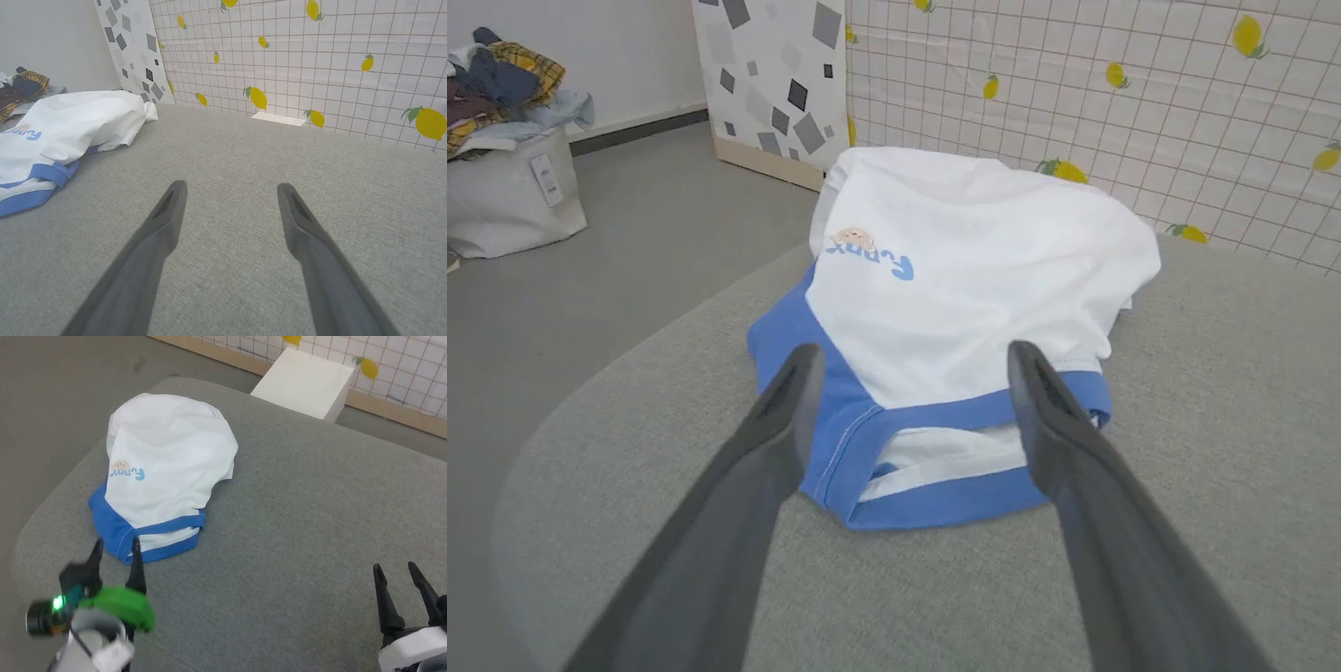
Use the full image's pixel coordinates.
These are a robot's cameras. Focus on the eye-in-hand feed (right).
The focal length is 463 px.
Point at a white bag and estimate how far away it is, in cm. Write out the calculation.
Pixel: (495, 201)
Opposite edges: (481, 154), (512, 253)
Span in the image = sqrt((512 - 481)^2 + (253 - 154)^2) = 104 px
Real span: about 23.2 cm
Distance = focal length * real span / span in the image = 463 * 23.2 / 104 = 103.3 cm
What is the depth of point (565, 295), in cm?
99.3
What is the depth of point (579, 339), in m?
0.886
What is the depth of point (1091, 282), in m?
0.257
